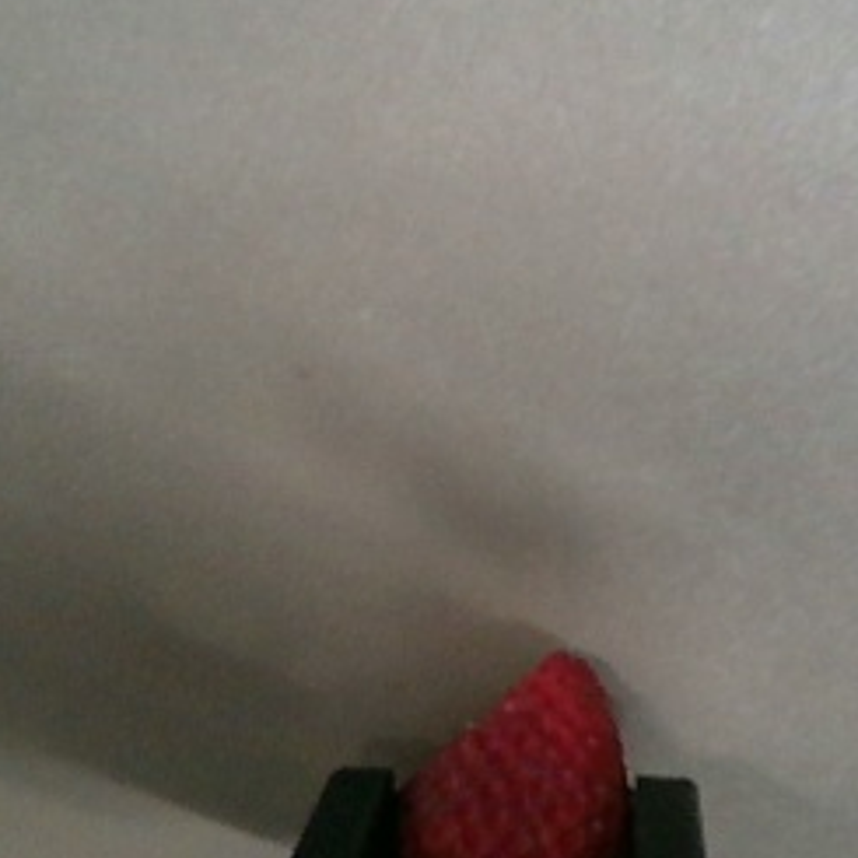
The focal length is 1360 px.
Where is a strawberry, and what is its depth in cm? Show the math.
Position in the image: (520, 814)
Opposite edges: (399, 834), (627, 841)
Size in the image = √((627 - 399)² + (841 - 834)²) = 228 px
Physical size ≈ 2.5 cm
Distance = focal length × physical size / size in the image = 1360 × 2.5 / 228 = 14.9 cm
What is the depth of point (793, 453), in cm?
15.5
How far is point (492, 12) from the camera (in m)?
0.137
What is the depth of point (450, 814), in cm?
14.9
